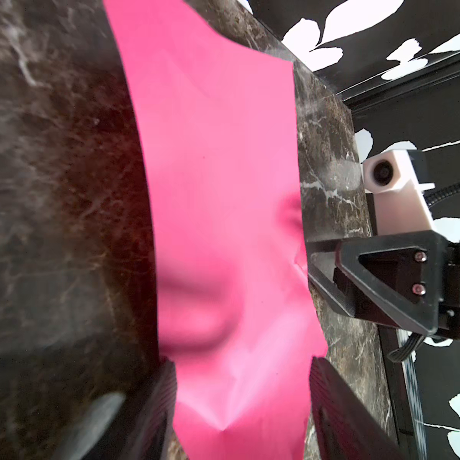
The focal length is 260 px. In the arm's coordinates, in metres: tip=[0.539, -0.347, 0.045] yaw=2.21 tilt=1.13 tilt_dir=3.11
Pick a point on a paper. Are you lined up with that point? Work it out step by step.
Paper: pixel (241, 337)
Going straight down, the gripper lands at: (193, 362)
Error right in the picture ≈ 0.029 m
Error up in the picture ≈ 0.007 m
Picture right, in the arm's axes = (cos(yaw), sin(yaw)) = (cos(2.21), sin(2.21)) = (-0.597, 0.803)
Picture up, in the arm's axes = (-sin(yaw), cos(yaw)) = (-0.803, -0.597)
Move = error right × picture right + error up × picture up = 0.029 × (-0.597, 0.803) + 0.007 × (-0.803, -0.597) = (-0.023, 0.019) m
Target = tip + move = (0.539, -0.347) + (-0.023, 0.019) = (0.516, -0.328) m
Length of the move = √((-0.023)² + 0.019²) = 0.030 m
Lined up (within 0.02 m)? 0.030 ≥ 0.02, so no
